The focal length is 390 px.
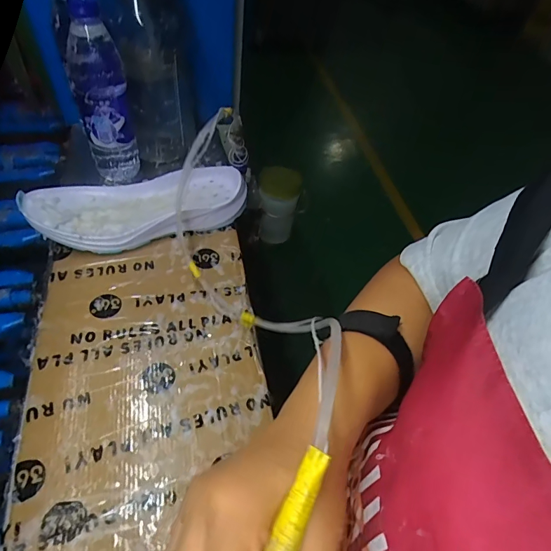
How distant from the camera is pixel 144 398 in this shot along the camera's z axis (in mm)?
395

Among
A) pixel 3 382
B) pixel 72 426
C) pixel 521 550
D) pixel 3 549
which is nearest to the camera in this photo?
pixel 521 550

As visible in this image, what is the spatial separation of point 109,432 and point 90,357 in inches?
3.37

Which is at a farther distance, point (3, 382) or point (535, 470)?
point (3, 382)

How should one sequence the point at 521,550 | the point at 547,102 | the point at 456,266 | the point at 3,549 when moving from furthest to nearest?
the point at 547,102 → the point at 3,549 → the point at 456,266 → the point at 521,550

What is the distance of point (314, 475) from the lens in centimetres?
16.5

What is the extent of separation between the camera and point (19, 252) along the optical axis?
1.828ft

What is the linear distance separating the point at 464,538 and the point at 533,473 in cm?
3.8

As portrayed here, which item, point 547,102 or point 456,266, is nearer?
point 456,266

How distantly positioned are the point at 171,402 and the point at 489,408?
31.0cm

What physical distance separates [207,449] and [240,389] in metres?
0.065

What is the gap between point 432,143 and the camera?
1.176 m

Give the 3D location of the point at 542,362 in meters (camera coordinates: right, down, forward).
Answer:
(0.111, 0.036, 0.165)

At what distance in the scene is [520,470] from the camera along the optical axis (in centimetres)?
15.0

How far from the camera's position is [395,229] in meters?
1.878

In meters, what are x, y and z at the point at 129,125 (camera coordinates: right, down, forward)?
(-0.202, -0.207, 0.544)

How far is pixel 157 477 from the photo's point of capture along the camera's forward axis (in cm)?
35.4

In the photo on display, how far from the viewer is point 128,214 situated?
517 mm

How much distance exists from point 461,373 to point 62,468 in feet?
1.132

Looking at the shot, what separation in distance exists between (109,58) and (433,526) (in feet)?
1.774

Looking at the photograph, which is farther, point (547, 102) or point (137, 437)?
point (547, 102)

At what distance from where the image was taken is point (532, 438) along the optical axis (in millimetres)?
152

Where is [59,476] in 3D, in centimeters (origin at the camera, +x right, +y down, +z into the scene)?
(-19.0, 17.6, 34.6)
